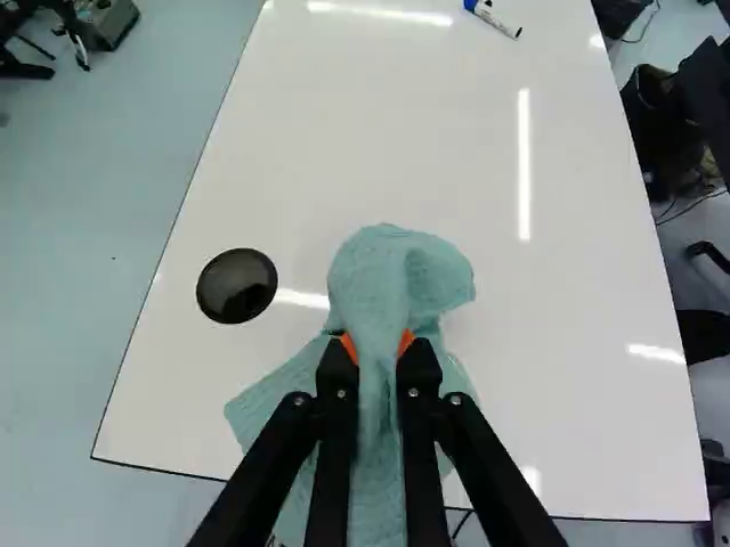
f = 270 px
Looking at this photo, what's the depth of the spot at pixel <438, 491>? Somewhere near 8.8 centimetres.
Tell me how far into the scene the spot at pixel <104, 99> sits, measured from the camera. About 139.4 centimetres.
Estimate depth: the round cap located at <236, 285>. Around 30.5 centimetres.
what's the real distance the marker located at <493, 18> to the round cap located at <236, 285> Looks like 59.1 centimetres.
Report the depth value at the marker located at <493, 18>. Roughly 44.8 centimetres.
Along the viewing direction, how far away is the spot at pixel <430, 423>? I'd estimate 11.4 centimetres.
